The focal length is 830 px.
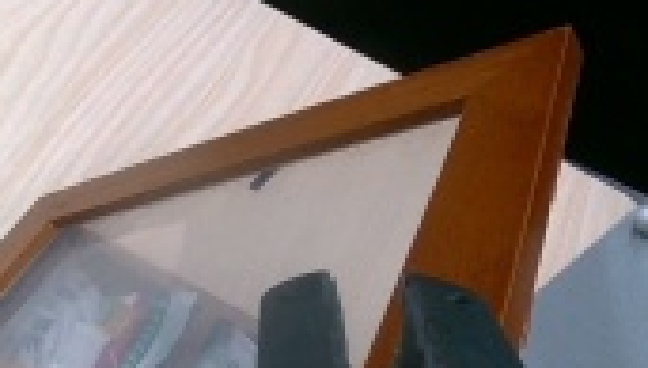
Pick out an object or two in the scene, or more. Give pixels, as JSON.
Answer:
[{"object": "glass lid", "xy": [282, 218]}]

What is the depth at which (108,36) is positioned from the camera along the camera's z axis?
18.65 inches

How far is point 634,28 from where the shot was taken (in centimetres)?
64.1

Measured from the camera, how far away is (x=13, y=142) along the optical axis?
1.286ft

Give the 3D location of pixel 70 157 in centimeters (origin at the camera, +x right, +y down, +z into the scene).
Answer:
(-12.3, -1.2, 39.9)

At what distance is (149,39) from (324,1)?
28.8cm

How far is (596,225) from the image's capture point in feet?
1.692

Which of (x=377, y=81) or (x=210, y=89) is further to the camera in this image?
(x=377, y=81)

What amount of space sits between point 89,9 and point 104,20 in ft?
0.039

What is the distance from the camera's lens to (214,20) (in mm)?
521

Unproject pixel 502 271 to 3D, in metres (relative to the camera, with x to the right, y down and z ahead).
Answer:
(0.029, 0.014, 0.135)

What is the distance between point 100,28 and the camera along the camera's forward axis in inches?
18.68

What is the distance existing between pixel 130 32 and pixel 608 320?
38.0 centimetres

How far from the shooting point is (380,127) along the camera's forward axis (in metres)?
0.216

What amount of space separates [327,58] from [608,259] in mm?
386

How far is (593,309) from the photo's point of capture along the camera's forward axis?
0.163 metres
